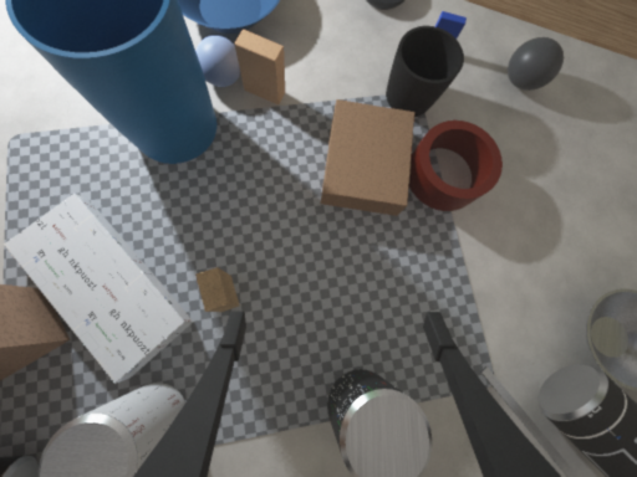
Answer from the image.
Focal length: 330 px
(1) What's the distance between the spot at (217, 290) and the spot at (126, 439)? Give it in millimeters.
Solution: 128
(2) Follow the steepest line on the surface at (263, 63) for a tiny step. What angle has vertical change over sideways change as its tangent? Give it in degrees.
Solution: 89
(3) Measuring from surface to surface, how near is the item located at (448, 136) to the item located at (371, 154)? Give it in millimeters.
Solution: 7
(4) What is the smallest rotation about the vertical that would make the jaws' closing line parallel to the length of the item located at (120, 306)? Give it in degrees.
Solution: 46
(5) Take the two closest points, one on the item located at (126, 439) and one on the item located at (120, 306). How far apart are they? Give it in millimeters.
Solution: 16
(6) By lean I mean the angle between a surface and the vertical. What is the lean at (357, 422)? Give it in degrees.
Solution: 89
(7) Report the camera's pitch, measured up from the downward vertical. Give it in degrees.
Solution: 14
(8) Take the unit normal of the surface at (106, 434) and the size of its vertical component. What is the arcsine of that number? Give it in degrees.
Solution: 89
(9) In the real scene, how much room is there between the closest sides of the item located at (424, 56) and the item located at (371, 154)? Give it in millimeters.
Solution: 16
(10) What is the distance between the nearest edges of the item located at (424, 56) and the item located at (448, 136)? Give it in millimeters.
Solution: 35
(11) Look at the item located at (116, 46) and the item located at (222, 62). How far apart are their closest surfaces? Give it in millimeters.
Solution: 11
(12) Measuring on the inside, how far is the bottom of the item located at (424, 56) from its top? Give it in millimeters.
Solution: 70
